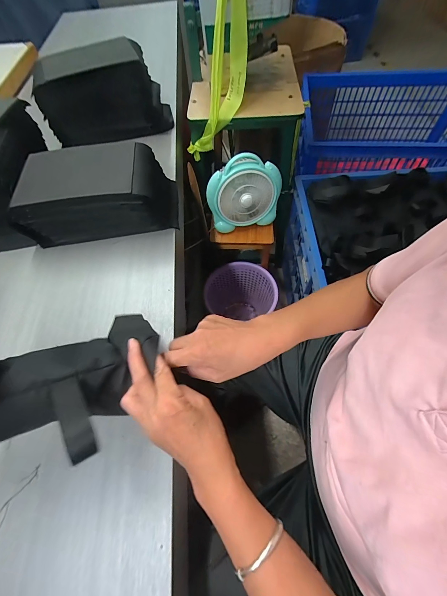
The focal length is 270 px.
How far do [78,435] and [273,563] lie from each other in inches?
8.64

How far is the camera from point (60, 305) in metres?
0.516

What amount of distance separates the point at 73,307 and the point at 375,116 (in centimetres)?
175.3

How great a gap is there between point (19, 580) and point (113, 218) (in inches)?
20.90

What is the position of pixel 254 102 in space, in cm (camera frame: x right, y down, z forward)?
(8.9, -56.6, 77.5)

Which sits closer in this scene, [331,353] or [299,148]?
[331,353]

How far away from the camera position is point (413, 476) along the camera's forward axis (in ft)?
0.785

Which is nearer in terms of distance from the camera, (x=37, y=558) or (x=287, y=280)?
(x=37, y=558)

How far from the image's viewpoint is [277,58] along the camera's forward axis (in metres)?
0.893

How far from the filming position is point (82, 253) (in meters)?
0.564

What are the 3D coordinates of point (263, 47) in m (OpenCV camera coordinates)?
(0.119, -0.756, 0.803)

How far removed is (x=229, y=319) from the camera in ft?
1.152

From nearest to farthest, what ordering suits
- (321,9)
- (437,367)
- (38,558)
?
1. (437,367)
2. (38,558)
3. (321,9)

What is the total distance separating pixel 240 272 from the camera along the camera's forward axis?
1.122m

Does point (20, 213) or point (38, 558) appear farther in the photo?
point (20, 213)

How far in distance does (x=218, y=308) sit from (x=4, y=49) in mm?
1275

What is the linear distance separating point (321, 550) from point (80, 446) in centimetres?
36.3

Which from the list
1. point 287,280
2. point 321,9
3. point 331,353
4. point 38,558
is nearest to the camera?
point 38,558

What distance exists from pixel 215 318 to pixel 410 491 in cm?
24.0

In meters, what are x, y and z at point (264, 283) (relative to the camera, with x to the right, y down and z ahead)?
(0.163, -0.059, 1.104)

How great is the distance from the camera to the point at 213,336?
0.319 metres

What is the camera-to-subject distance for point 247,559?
0.867ft

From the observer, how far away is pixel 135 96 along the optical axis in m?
0.648
